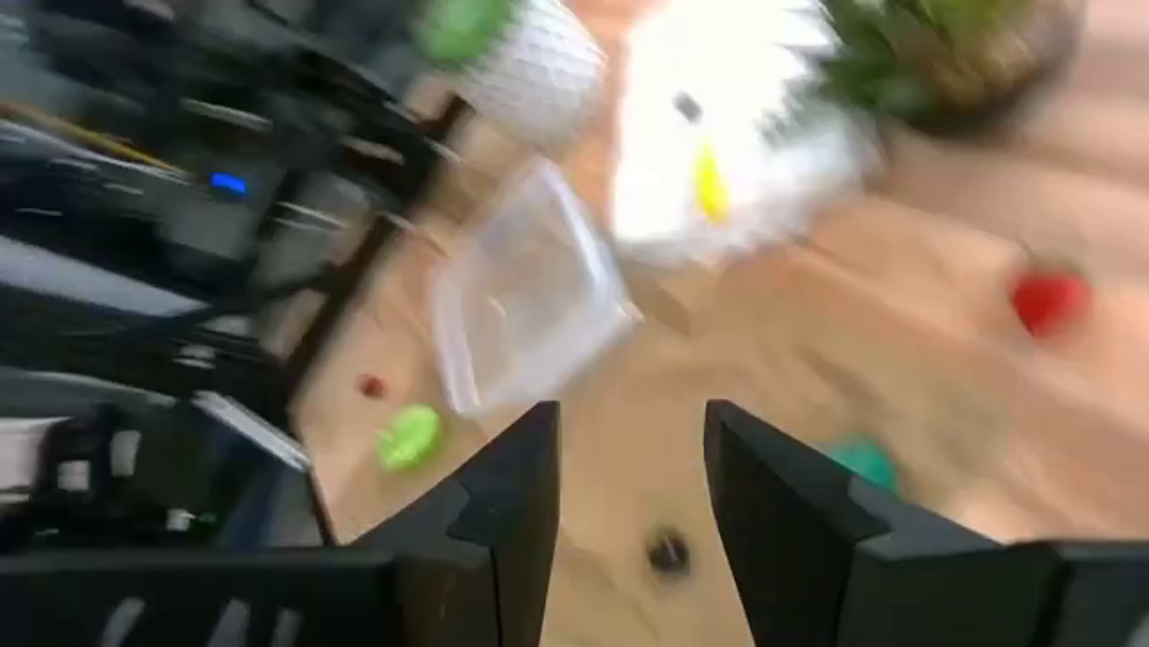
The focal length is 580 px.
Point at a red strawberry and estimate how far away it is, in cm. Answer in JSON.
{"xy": [1051, 297], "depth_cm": 29.0}
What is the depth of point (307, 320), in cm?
79.8
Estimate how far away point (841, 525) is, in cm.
6.1
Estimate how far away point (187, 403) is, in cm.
72.2
